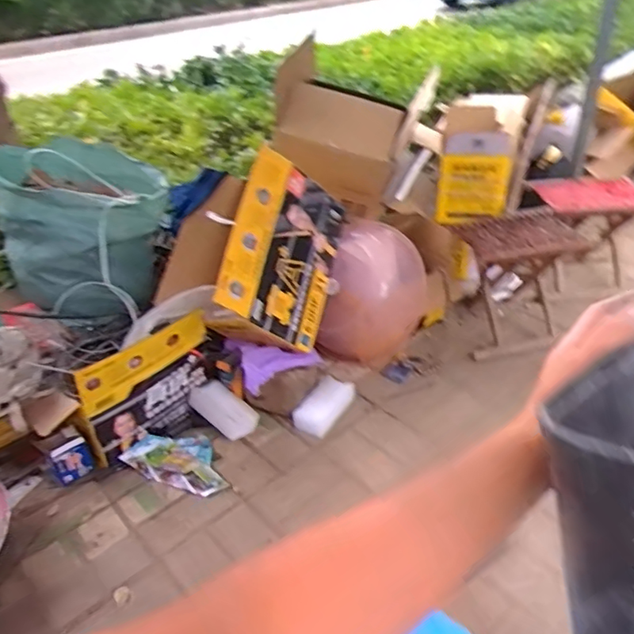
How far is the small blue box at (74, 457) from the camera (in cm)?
122.5
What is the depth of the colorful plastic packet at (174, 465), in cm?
125.3
